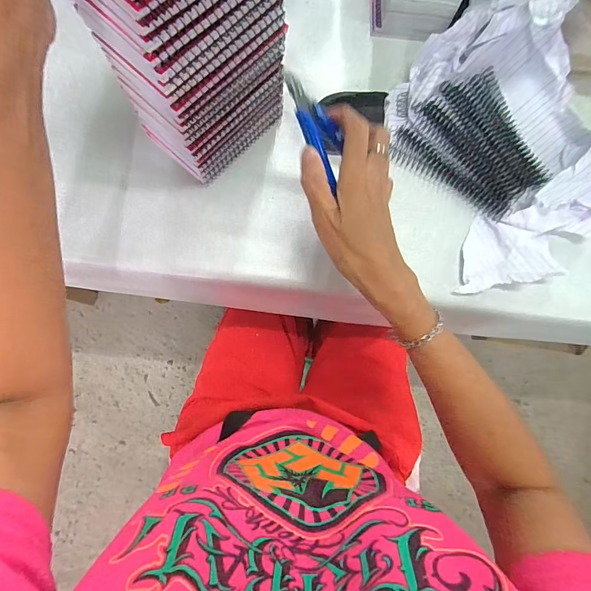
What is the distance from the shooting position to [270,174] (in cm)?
41.7

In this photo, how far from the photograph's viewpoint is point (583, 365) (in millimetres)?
1156

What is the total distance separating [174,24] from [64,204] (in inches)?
9.06

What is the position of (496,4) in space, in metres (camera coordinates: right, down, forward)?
(0.206, -0.299, 0.376)

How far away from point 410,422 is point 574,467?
3.314 ft

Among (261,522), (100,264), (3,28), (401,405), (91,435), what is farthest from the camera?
(91,435)

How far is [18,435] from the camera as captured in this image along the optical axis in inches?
9.14

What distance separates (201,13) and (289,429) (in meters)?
0.373

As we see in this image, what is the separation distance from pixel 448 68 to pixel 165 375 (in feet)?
3.398

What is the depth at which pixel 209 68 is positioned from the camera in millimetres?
284

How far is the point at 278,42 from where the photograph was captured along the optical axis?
323 millimetres

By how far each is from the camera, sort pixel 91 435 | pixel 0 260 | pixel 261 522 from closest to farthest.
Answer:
pixel 0 260 < pixel 261 522 < pixel 91 435

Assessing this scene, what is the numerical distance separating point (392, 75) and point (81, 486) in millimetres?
1222

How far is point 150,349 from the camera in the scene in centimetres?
112.6

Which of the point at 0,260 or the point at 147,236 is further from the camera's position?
the point at 147,236

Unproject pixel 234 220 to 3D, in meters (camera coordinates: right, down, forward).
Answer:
(-0.067, -0.082, 0.401)

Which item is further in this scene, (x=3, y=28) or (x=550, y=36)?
(x=550, y=36)

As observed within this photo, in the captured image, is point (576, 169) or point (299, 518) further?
point (576, 169)

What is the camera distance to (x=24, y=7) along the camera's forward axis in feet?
0.521

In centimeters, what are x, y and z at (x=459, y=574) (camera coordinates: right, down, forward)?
(9.8, 16.7, 22.0)

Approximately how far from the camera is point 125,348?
1119 millimetres

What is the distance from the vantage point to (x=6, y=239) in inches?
8.03

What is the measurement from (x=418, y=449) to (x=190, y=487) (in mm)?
365
